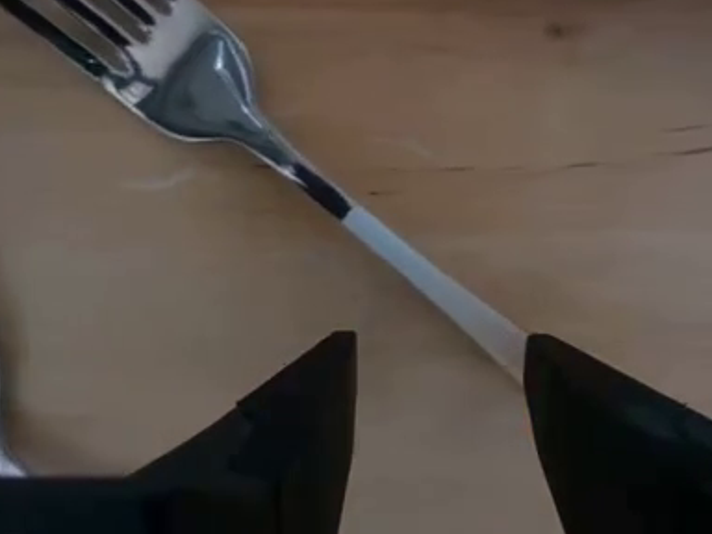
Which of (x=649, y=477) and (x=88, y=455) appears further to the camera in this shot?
(x=88, y=455)

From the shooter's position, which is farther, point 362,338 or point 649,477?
point 362,338

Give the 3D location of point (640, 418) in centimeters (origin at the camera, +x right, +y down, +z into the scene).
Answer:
(3.4, 1.8, 6.9)

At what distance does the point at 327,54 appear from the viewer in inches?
4.19

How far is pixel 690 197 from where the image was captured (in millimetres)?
116

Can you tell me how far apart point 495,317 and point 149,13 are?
0.273ft

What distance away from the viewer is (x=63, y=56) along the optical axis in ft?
0.34

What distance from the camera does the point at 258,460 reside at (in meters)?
0.06

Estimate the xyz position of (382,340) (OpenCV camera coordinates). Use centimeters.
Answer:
(0.5, 1.4, 11.8)

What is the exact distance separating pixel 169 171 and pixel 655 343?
103mm

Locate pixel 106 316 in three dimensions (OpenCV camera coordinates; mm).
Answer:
(-46, 9, 114)

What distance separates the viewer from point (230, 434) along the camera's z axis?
6.8 cm

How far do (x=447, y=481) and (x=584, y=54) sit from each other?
9.0 cm

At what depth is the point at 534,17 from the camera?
0.351ft

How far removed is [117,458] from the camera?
0.12 metres

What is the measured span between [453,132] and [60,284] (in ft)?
0.25

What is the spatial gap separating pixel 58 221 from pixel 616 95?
10.6cm

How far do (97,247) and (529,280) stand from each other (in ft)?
0.27

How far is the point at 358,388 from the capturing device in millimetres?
120

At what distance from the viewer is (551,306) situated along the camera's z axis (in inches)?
4.69
